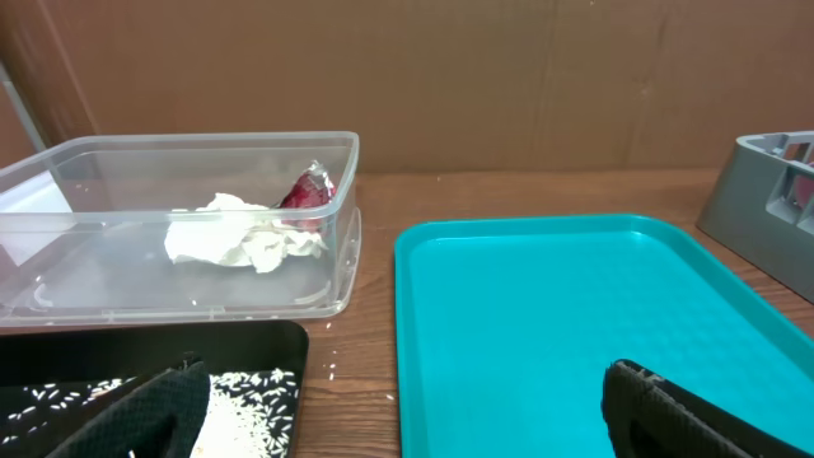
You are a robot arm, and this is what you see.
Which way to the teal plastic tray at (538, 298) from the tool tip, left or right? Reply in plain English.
Relative to the end effector, the teal plastic tray at (538, 298) falls on the right.
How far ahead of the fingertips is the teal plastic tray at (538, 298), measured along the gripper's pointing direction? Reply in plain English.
To be level with the teal plastic tray at (538, 298), the gripper must still advance 23.3cm.
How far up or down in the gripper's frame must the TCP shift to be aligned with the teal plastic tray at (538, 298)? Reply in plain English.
The up/down offset of the teal plastic tray at (538, 298) from the tool axis, in the gripper's own frame, is 14.4cm down.
